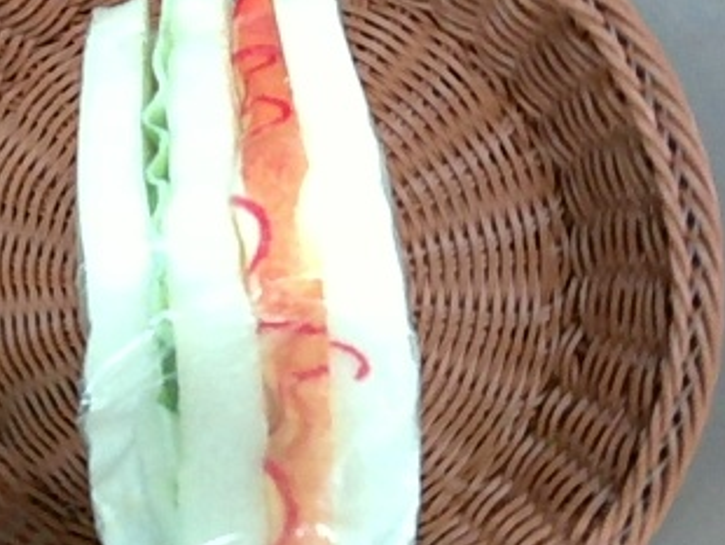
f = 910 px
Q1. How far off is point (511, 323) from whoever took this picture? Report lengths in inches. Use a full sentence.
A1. Measured from the camera, point (511, 323) is 12.4in away.

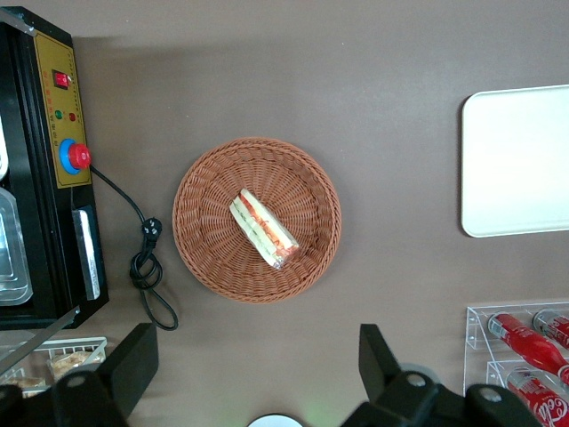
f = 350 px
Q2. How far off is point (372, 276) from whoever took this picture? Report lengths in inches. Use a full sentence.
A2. Measured from the camera, point (372, 276) is 26.5in away.

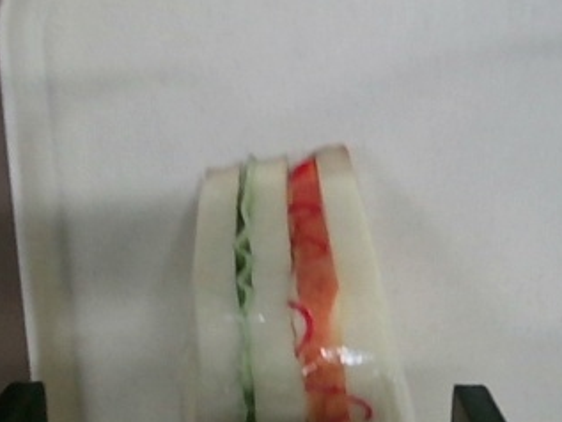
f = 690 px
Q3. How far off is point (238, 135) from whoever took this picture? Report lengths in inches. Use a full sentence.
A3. Measured from the camera, point (238, 135) is 8.7in away.

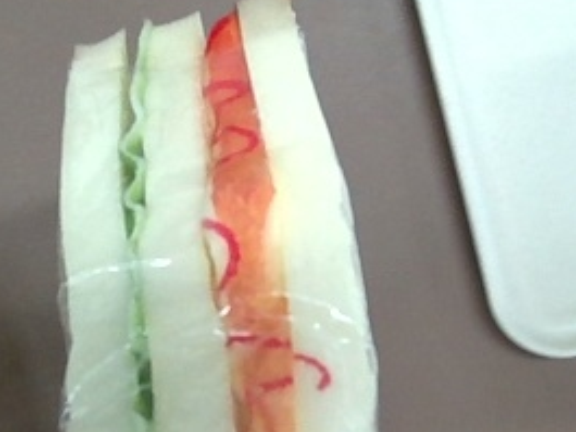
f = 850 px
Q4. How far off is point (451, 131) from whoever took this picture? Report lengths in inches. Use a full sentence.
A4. Measured from the camera, point (451, 131) is 14.0in away.

